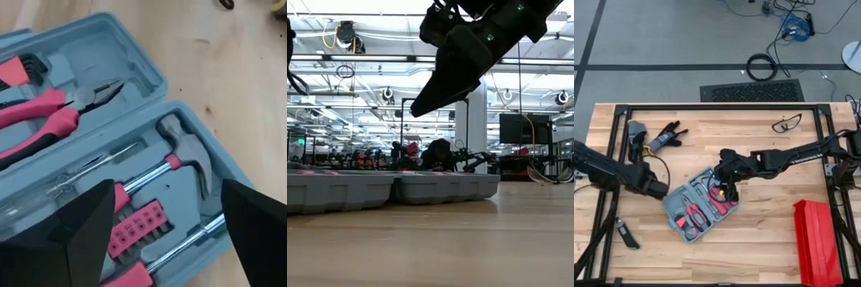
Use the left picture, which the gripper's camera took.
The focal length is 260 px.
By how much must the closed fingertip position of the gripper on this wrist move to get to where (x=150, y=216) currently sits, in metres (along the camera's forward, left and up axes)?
(0.076, 0.006, -0.033)

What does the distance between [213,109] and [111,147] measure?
0.379 ft

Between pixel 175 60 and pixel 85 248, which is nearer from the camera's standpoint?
pixel 85 248

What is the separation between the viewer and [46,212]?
0.621ft

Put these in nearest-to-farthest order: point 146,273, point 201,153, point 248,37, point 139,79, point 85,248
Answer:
point 85,248
point 146,273
point 201,153
point 139,79
point 248,37

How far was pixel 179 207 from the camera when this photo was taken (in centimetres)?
19.0

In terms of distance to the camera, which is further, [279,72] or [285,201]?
[279,72]

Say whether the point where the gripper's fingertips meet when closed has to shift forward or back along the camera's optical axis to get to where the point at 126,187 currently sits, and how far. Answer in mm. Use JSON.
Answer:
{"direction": "forward", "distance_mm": 85}

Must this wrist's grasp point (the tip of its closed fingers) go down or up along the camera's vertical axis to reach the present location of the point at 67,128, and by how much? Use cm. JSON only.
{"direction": "up", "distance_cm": 3.1}

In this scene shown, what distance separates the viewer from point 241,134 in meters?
0.250

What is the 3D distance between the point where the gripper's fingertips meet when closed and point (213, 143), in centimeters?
11.3

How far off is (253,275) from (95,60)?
239 millimetres

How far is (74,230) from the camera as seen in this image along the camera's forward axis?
6.2 centimetres

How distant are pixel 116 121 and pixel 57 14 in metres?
0.174

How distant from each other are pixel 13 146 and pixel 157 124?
0.394 ft

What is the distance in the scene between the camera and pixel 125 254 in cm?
17.9

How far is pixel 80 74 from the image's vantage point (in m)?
0.253

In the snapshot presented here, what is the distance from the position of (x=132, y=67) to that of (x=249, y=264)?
0.215 m

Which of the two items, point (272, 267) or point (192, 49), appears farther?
point (192, 49)

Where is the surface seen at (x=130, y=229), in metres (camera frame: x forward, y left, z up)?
(0.181, 0.009, -0.060)

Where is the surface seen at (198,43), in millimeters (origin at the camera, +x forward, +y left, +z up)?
(299, -64, 116)

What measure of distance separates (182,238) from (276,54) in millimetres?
246

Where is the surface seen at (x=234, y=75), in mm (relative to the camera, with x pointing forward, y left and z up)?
(282, -100, 75)

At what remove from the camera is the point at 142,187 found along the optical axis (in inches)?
7.69

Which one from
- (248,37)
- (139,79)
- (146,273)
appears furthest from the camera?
(248,37)

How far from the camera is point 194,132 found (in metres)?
0.218

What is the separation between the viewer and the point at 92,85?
0.772ft
